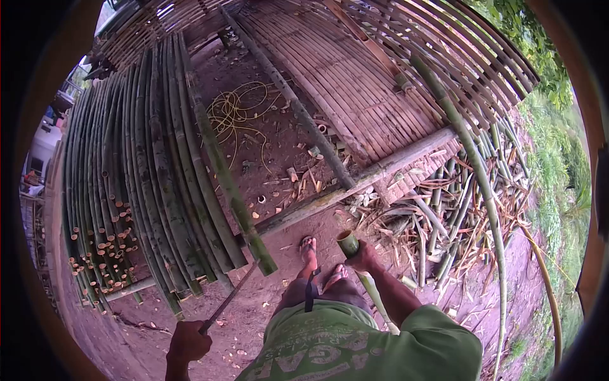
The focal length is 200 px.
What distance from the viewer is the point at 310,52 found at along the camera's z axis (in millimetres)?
851

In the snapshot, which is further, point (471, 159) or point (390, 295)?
point (471, 159)

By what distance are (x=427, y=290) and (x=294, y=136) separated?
152.5 centimetres

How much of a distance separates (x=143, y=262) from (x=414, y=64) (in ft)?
7.508

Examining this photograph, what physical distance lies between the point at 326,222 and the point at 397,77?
37.74 inches

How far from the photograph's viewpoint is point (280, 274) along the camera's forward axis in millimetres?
1223

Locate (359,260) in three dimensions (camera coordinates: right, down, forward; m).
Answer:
(0.148, 0.206, 0.547)

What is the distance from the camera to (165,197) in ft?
2.135

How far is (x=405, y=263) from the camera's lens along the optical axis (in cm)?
119.4

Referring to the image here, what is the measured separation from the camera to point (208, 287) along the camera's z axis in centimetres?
115.2

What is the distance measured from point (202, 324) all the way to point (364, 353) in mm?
316

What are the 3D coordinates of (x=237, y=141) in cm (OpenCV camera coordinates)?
(-56.0, -38.2, 139.6)

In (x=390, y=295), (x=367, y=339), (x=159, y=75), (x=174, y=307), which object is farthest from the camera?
(x=159, y=75)

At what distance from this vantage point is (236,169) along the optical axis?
4.392 ft

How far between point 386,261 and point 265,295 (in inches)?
33.88

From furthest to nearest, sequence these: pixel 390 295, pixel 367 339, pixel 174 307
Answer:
pixel 174 307, pixel 390 295, pixel 367 339

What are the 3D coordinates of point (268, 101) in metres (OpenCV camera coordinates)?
(-0.336, -0.719, 1.431)

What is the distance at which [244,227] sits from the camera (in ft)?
2.114

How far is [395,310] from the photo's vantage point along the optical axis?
1.267 ft

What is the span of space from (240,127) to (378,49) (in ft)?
3.741

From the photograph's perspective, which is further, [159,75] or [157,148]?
[159,75]

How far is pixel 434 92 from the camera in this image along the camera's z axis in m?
0.608

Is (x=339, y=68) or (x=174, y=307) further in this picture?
(x=339, y=68)
